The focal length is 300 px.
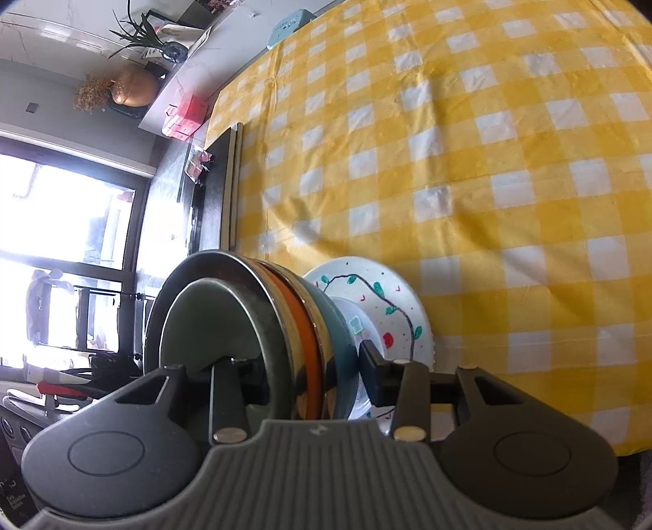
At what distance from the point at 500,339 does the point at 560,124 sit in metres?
0.16

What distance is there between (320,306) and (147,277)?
2021mm

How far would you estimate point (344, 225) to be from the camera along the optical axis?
262mm

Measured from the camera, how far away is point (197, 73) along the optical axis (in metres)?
1.39

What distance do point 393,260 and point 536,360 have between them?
0.13m

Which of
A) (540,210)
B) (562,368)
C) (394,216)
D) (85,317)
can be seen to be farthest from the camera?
(85,317)

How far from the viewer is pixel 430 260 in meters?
0.21

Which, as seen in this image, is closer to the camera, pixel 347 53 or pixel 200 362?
pixel 200 362

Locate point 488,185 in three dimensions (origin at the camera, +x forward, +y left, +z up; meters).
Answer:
(0.184, -0.117, 0.062)

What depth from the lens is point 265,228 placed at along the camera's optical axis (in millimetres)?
333

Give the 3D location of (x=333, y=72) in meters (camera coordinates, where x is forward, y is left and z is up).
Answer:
(0.307, -0.014, 0.241)

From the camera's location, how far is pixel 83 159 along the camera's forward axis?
1.67m

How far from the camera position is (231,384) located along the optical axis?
8.1cm

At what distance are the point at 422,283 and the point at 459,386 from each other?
0.14m

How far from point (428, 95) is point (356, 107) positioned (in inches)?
3.17

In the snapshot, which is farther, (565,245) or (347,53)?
(347,53)

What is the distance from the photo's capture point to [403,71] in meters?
0.24

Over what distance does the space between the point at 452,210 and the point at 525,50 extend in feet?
0.56

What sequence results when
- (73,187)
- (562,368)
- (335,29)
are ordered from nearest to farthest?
(562,368) → (335,29) → (73,187)

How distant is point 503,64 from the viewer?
0.18 meters

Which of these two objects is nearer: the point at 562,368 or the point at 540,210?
the point at 562,368

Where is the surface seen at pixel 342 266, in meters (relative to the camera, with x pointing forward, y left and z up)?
(0.233, -0.016, 0.006)

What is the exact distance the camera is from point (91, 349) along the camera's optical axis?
1513 millimetres
